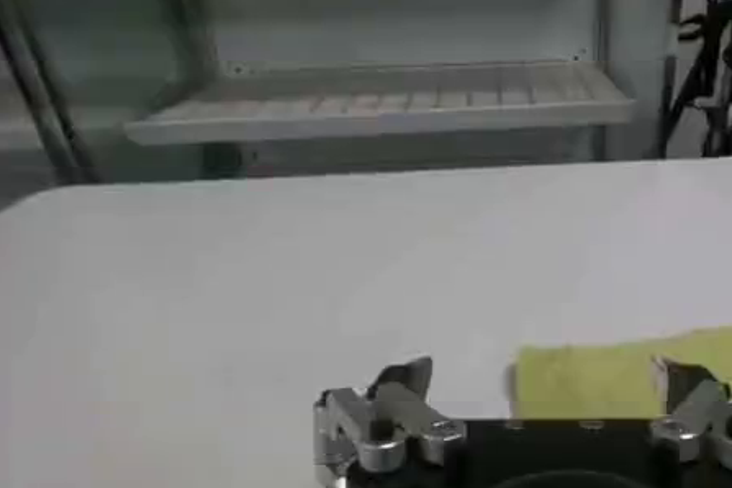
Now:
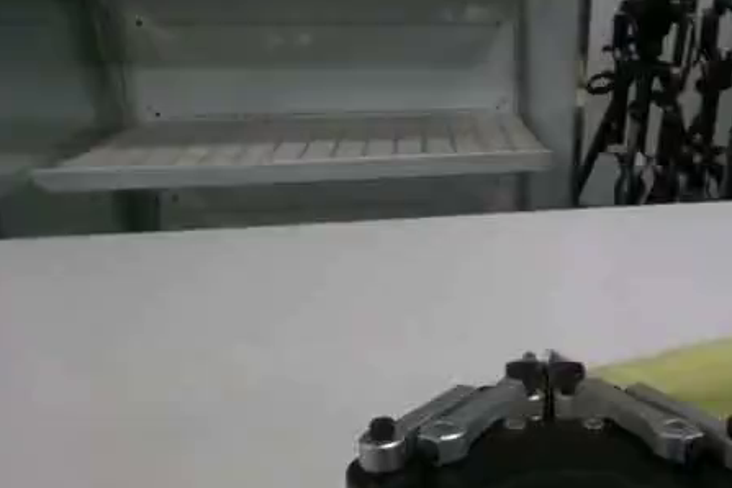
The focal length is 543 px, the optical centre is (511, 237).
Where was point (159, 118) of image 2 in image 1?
[240, 73]
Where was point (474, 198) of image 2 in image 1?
[549, 155]
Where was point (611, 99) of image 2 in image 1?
[702, 46]
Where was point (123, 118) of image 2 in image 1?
[206, 74]
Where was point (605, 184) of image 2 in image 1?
[689, 139]
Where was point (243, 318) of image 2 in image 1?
[311, 268]
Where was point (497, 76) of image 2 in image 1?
[575, 24]
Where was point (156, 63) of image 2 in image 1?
[235, 17]
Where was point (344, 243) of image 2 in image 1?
[417, 192]
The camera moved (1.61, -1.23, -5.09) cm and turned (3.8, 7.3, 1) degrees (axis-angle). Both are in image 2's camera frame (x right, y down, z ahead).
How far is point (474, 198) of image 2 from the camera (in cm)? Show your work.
In image 1: (549, 155)
Lens distortion: small
With the camera's turn undone = (549, 155) rotated by (-3.8, -7.3, -1) degrees = (479, 192)
Disparity in y = 192 - 198 = -6 px, too small to triangulate
Depth ~ 139.8 cm
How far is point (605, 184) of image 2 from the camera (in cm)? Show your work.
In image 1: (689, 139)
Lens distortion: small
With the camera's turn undone = (689, 139) rotated by (-3.8, -7.3, -1) degrees = (612, 176)
Disparity in y = 176 - 184 = -8 px, too small to triangulate
Depth ~ 148.9 cm
